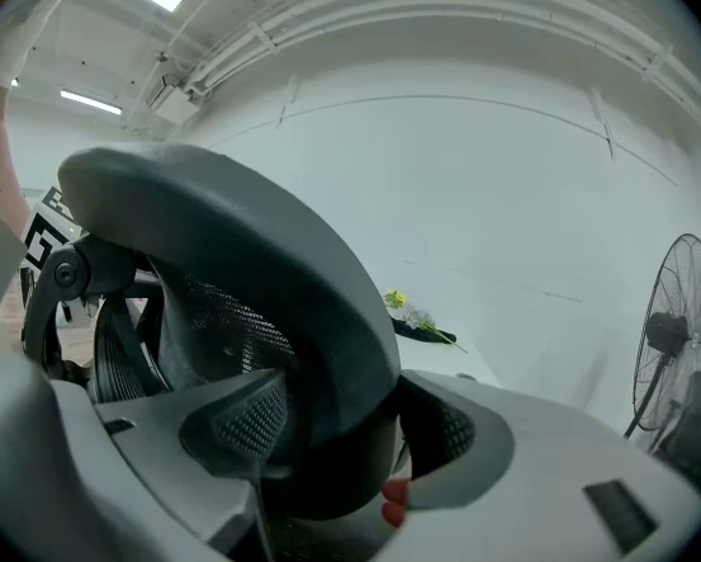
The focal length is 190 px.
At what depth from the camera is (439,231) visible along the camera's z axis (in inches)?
38.93

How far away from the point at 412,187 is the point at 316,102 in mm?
1257

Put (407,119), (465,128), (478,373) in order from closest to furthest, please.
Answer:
(478,373), (465,128), (407,119)

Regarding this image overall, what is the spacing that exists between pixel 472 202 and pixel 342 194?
78.2 cm

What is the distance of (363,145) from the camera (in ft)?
3.754

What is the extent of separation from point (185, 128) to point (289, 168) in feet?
12.186

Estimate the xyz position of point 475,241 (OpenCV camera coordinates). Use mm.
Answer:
(672, -203, 923)

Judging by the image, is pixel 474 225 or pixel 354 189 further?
pixel 354 189

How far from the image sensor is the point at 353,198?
1.163 m

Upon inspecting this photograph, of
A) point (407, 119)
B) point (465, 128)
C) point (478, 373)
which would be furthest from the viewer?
point (407, 119)

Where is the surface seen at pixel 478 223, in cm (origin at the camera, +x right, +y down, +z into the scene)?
(69.4, -29.9, 91.5)

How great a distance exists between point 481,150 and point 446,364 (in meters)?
1.182

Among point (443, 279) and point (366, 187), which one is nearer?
point (443, 279)

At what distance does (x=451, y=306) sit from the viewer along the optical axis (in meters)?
0.967

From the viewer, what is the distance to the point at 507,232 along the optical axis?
86.2 cm

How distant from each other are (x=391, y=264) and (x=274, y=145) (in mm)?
1503

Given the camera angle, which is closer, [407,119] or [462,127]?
[462,127]

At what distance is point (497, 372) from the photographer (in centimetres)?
87.7

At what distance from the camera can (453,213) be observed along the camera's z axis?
96.1 centimetres

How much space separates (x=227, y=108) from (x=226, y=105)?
12.8cm

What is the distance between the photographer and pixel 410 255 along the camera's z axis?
1.043 meters

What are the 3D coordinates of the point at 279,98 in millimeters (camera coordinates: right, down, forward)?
(-727, -1942, 1468)

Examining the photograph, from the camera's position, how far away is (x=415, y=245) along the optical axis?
1.034m
